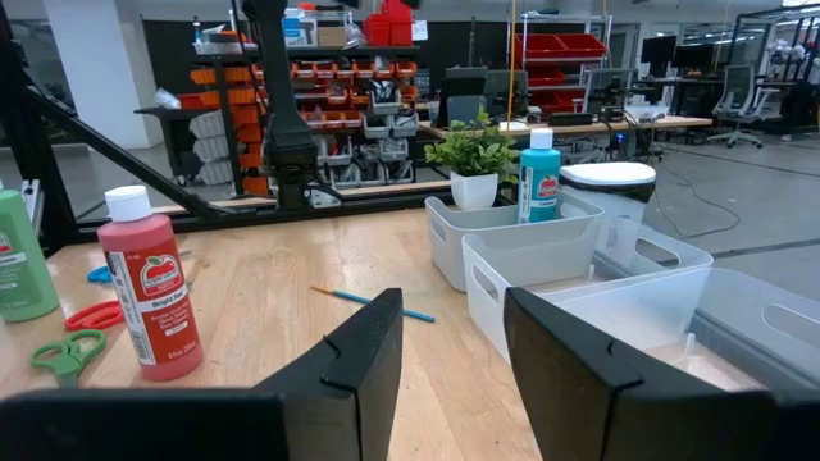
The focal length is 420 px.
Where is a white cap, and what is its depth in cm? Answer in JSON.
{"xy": [126, 199], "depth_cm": 30.6}
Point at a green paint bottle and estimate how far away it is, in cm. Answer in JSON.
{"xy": [30, 300], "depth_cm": 44.6}
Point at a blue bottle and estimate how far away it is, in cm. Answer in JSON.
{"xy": [540, 172], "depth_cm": 52.1}
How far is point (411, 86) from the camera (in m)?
2.445
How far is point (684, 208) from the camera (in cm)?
334.2
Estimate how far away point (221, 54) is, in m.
2.502
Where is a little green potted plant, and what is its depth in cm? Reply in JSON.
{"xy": [477, 153], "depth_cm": 72.0}
